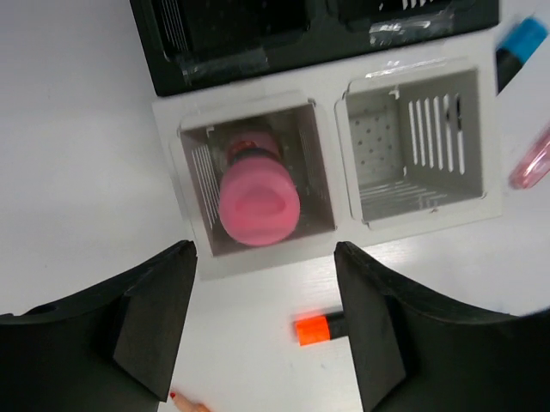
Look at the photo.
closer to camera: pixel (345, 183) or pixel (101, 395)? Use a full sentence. When pixel (345, 183) and pixel (101, 395) are compared by distance to the camera, the closer is pixel (101, 395).
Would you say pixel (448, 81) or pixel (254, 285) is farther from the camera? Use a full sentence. As for pixel (448, 81) and pixel (254, 285), the farther away is pixel (254, 285).
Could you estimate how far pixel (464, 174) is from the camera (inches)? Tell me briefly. Pixel (464, 174) is at a depth of 8.3 inches.
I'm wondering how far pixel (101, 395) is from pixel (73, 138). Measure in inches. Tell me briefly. The distance separating pixel (73, 138) and pixel (101, 395) is roughly 11.3 inches.
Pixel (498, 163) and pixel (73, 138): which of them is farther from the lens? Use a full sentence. Between pixel (498, 163) and pixel (73, 138), the greater distance from the camera belongs to pixel (73, 138).
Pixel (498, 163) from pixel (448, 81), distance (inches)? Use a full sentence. In the real scene, pixel (498, 163) and pixel (448, 81) are separated by 2.3 inches, point to point.
